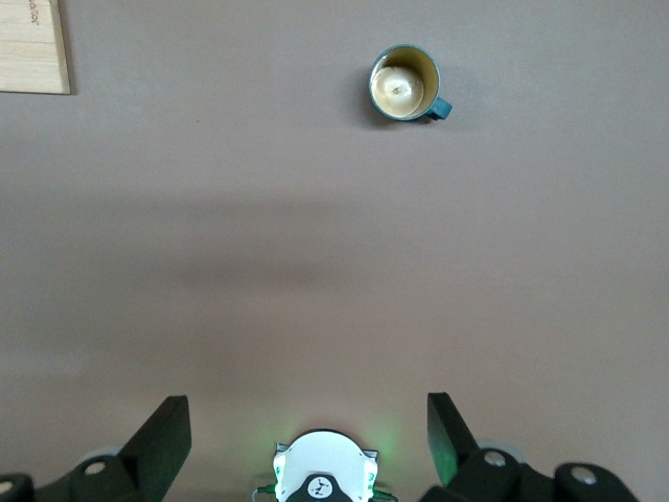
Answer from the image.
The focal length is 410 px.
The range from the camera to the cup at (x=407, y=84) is 54.4 cm.
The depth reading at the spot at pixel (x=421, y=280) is 62.1 cm.
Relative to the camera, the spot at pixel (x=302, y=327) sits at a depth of 65.4 cm.
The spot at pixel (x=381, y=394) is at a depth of 68.1 cm.
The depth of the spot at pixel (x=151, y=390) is 70.6 cm.
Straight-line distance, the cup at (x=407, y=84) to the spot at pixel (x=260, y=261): 33.2 cm.
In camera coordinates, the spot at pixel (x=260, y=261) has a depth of 62.7 cm.
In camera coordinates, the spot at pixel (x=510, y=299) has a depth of 62.0 cm.
